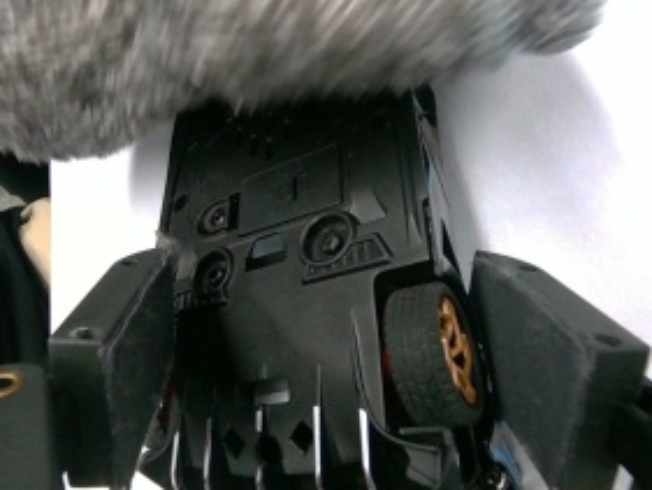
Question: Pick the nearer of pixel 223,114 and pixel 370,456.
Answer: pixel 370,456

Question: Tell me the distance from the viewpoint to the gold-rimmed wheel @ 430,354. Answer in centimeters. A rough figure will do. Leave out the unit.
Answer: 7

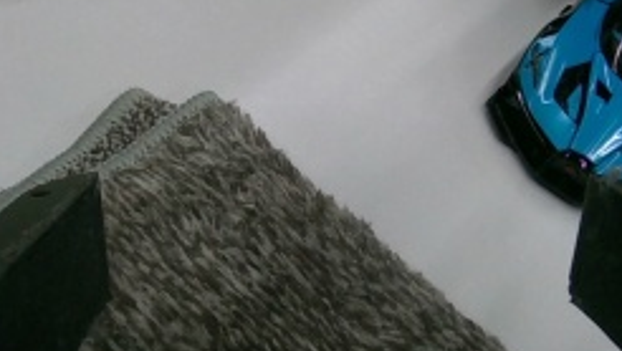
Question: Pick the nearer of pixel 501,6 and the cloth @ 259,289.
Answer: cloth @ 259,289

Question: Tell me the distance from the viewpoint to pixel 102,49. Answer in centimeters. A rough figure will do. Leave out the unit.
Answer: 19

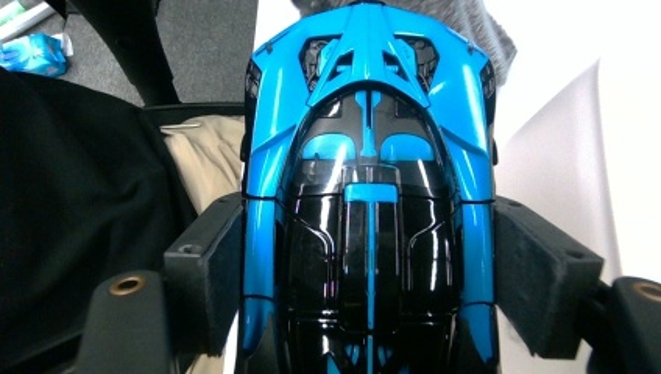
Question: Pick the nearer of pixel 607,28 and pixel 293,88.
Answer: pixel 293,88

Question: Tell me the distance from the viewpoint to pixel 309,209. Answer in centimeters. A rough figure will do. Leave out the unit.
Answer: 8

